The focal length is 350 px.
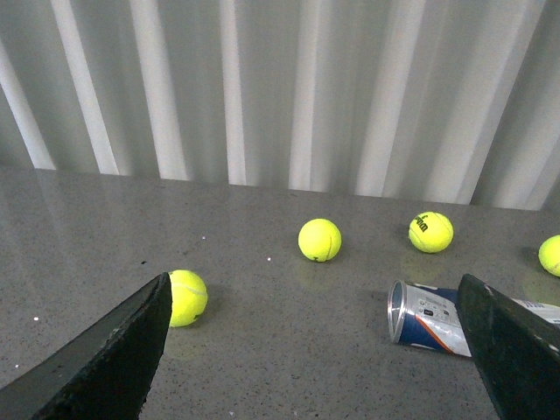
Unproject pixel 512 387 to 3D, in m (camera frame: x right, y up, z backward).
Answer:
(0.054, -0.040, -0.080)

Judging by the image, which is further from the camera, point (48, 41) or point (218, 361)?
point (48, 41)

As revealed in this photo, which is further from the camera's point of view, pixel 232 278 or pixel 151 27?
pixel 151 27

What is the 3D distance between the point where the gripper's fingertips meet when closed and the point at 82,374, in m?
0.060

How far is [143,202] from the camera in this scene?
68.9 centimetres

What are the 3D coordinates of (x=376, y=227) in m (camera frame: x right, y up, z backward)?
(0.182, -0.024, -0.654)

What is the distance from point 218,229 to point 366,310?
0.288m

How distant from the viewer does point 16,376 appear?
14.39 inches

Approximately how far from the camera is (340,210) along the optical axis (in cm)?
70.3

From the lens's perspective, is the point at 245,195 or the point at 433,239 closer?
the point at 433,239

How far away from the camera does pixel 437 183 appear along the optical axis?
736 mm

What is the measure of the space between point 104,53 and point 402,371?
29.01 inches

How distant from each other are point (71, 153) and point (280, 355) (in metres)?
0.717

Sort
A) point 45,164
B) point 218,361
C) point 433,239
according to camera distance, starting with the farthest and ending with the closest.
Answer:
1. point 45,164
2. point 433,239
3. point 218,361

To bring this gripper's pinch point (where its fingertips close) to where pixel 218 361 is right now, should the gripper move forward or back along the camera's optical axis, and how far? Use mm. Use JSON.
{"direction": "forward", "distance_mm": 292}

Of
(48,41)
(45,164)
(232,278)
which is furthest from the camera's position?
(45,164)

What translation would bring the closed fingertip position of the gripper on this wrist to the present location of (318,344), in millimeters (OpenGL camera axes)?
(38, -134, -318)

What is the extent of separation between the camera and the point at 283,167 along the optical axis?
0.752m

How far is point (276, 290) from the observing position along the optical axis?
49.6 cm

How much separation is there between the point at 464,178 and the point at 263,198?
0.410 metres

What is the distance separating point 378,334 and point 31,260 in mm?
514

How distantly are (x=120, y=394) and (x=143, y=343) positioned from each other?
11mm

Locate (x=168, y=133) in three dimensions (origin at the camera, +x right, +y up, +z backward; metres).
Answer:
(-0.234, 0.172, -0.734)

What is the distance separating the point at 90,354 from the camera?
0.221 feet

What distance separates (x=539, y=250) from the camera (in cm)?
57.0

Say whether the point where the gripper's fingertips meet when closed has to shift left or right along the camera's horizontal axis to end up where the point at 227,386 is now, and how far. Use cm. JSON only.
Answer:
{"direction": "left", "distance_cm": 6.5}

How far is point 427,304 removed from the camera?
40.9cm
